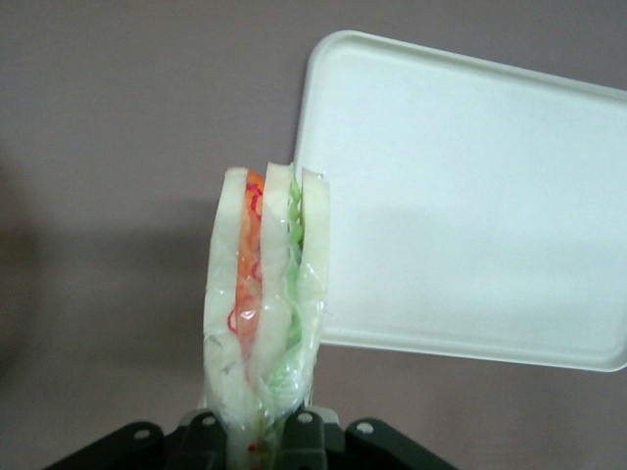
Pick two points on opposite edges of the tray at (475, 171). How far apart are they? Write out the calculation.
Actual size: about 27.0 cm
Edges: (451, 354), (481, 60)
Size in pixels = sqrt((481 - 451)^2 + (354 - 60)^2) = 296 px
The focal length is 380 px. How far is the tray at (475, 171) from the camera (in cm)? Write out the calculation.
Depth = focal length * actual size / size in pixels = 380 * 27.0 / 296 = 34.7 cm
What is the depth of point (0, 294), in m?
0.31
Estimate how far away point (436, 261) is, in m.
0.35
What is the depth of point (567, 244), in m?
0.36
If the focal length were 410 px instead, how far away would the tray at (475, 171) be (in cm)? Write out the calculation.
Depth = focal length * actual size / size in pixels = 410 * 27.0 / 296 = 37.4 cm
